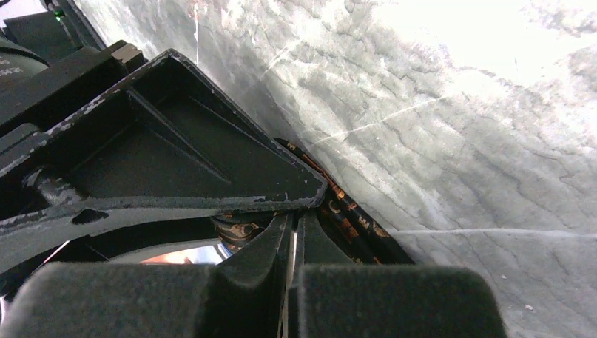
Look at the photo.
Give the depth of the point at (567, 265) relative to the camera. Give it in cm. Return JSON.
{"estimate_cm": 7.3}
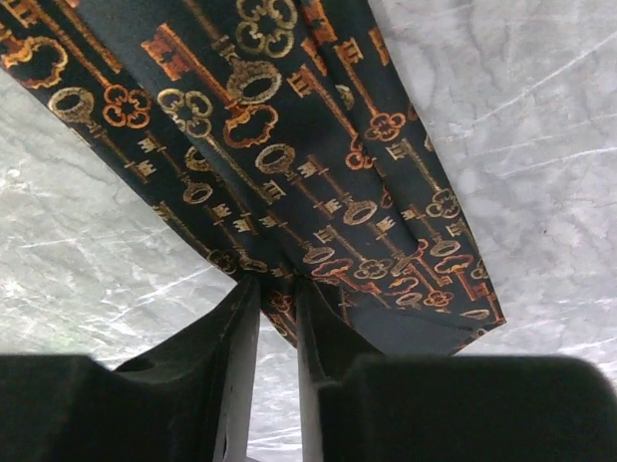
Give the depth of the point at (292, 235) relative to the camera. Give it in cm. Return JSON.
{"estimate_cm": 12.6}
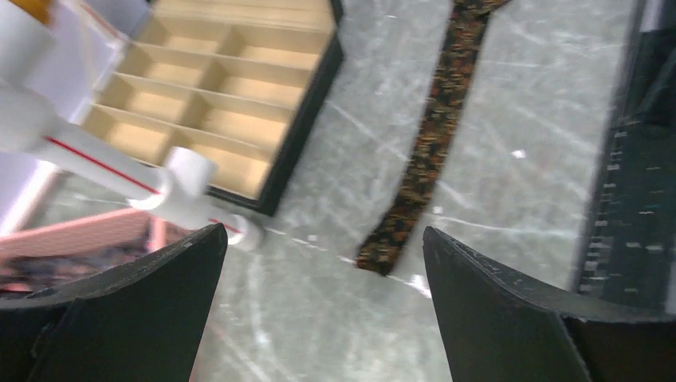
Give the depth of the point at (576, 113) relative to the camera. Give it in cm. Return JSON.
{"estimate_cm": 36.8}
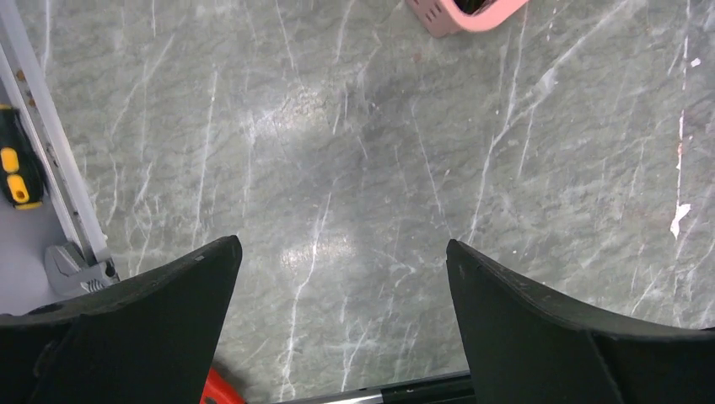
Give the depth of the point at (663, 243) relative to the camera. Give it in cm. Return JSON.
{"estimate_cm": 33.1}
